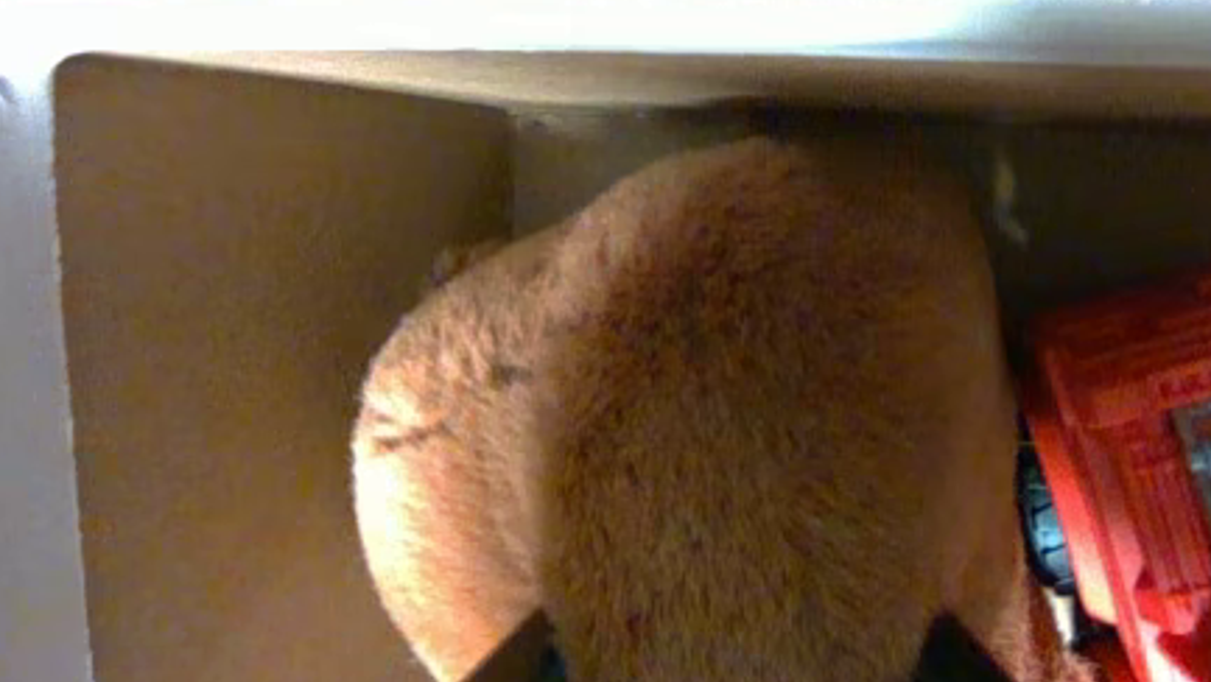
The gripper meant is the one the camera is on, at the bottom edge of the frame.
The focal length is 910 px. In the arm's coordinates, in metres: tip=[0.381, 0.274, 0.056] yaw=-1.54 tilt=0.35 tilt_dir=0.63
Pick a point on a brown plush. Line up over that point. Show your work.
Brown plush: at (683, 440)
Going straight down, the gripper lands at: (733, 658)
Error right in the picture ≈ -0.001 m
Error up in the picture ≈ 0.028 m
Picture right, in the arm's axes = (cos(yaw), sin(yaw)) = (cos(-1.54), sin(-1.54)) = (0.031, -1.000)
Picture up, in the arm's axes = (-sin(yaw), cos(yaw)) = (1.000, 0.031)
Move = error right * picture right + error up * picture up = -0.001 * (0.031, -1.000) + 0.028 * (1.000, 0.031) = (0.028, 0.002) m
Target = tip + move = (0.381, 0.274) + (0.028, 0.002) = (0.409, 0.276) m
Length of the move = sqrt(0.028^2 + 0.002^2) = 0.028 m
Lined up already (within 0.02 m)? 0.028 >= 0.02, so no
